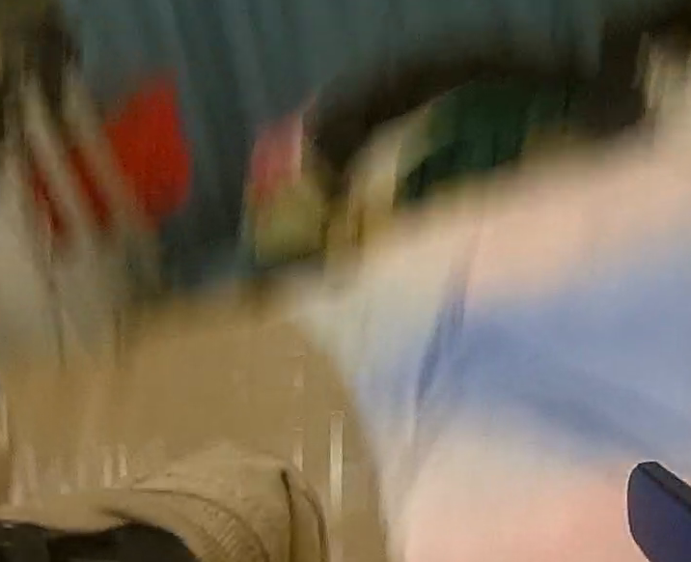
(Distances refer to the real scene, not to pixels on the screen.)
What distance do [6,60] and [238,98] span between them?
60.8 cm

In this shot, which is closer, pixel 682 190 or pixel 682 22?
pixel 682 190

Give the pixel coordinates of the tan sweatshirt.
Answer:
(247, 526)

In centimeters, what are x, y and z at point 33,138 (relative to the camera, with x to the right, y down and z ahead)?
(-46.5, -20.8, 97.4)

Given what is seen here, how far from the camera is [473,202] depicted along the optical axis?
0.572 metres

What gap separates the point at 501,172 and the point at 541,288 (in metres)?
0.736

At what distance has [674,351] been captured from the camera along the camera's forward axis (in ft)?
1.011

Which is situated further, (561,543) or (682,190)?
(682,190)

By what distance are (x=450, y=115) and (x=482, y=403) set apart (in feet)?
2.730

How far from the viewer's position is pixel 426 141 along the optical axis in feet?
3.623

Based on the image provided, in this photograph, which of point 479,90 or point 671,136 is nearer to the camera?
point 671,136

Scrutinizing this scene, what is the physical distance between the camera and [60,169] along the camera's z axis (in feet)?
3.257

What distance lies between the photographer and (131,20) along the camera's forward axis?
1388 millimetres

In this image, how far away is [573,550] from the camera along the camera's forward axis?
0.233 m

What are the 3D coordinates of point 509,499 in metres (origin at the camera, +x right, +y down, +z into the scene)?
(0.064, 0.087, 0.272)

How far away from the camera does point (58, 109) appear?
110.5 cm

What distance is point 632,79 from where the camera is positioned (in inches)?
42.47

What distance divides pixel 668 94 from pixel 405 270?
84.6 centimetres
